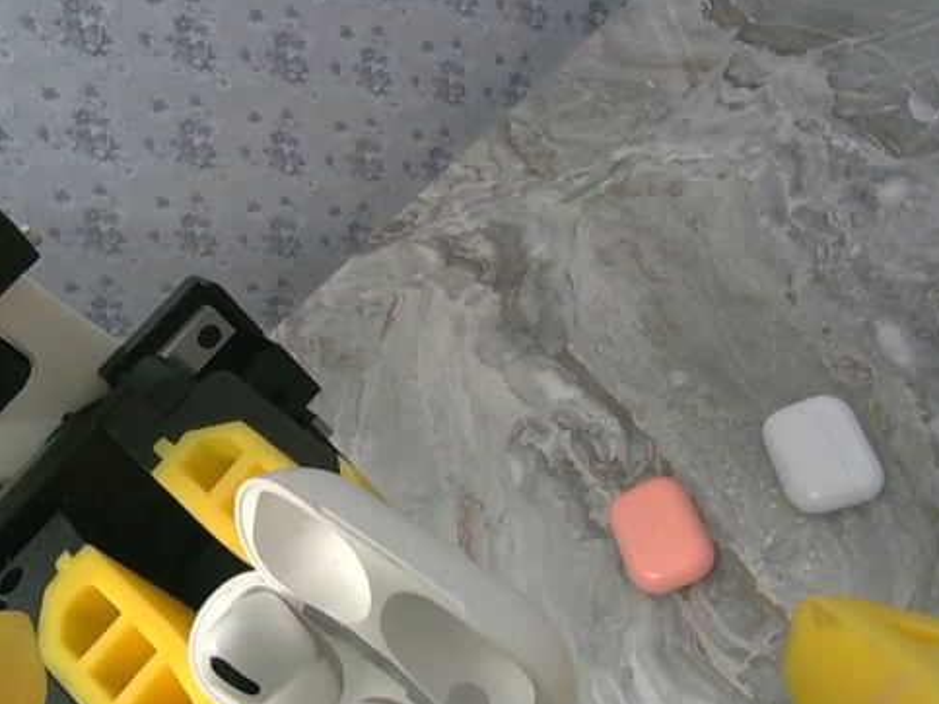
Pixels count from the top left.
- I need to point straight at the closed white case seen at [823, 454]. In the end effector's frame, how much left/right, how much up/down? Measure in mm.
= right: 205, down: 131
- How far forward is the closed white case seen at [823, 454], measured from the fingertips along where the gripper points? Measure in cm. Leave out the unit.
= 24.4
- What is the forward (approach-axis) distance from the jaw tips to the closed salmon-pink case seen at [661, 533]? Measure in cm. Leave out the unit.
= 24.5
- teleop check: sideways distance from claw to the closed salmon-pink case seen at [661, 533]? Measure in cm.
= right: 13.3
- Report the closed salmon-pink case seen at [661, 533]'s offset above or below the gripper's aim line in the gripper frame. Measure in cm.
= down: 18.0
